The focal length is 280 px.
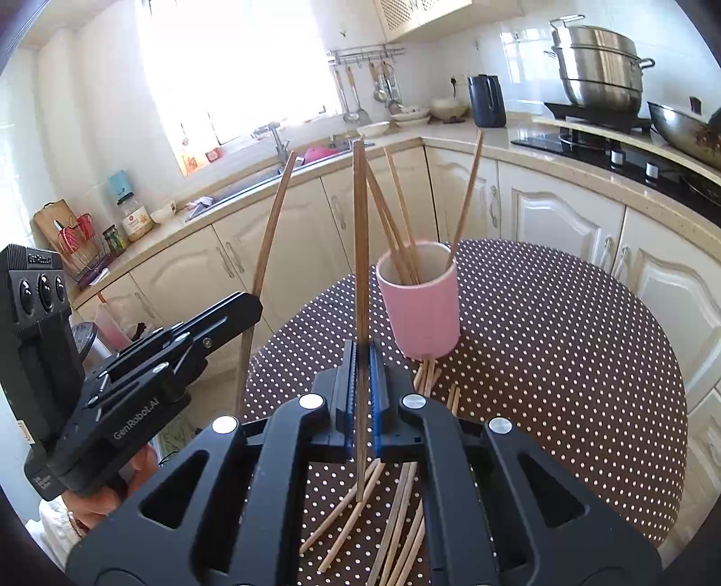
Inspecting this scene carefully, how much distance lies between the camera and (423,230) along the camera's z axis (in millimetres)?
1172

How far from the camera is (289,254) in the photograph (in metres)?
1.012

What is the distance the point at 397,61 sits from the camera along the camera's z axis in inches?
48.26

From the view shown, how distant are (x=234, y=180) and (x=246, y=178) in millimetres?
69

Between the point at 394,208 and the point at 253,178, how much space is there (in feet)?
2.428

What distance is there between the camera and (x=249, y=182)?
124.5 cm

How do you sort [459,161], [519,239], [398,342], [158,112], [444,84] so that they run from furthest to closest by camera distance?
[444,84]
[158,112]
[459,161]
[519,239]
[398,342]

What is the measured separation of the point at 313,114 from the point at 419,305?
1.483m

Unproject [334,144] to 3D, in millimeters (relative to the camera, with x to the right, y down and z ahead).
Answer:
(-138, -656, 1259)

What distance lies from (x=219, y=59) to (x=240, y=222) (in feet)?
3.487

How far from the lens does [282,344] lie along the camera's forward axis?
37.5 centimetres

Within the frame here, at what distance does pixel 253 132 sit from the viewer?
4.019ft

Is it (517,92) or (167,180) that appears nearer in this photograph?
(517,92)

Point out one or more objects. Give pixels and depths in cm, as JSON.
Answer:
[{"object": "pink cup", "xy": [421, 302], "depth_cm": 24.7}, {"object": "bench", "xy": [563, 343], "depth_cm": 25.1}]

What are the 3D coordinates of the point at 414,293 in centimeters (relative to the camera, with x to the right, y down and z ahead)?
(4.6, 1.4, 24.2)

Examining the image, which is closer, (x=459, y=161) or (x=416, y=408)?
(x=416, y=408)

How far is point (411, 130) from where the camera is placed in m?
1.132

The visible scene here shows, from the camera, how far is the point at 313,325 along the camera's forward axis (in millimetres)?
393
